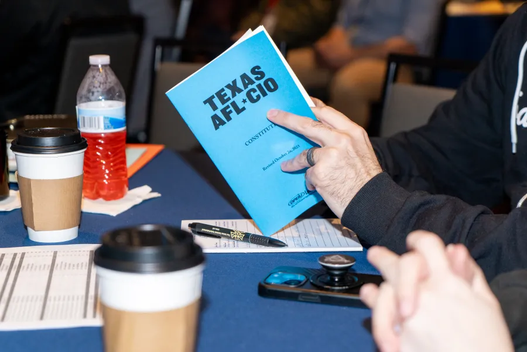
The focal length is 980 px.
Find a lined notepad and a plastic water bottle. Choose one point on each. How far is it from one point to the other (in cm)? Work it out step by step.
Lined notepad: pixel (288, 234), depth: about 120.3 cm
Plastic water bottle: pixel (102, 131), depth: about 130.9 cm
Difference across the image: about 27.7 cm
Depth difference = 130.9 - 120.3 = 10.6 cm
Distance = sqrt(difference across the image^2 + depth difference^2) = sqrt(27.7^2 + 10.6^2) = 29.7 cm
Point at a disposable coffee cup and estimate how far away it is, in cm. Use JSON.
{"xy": [50, 181], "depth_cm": 112.6}
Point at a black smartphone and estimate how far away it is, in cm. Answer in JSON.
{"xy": [311, 291], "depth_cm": 101.4}
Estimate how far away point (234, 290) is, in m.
1.043
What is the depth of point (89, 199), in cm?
132.4
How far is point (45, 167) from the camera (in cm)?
111.8
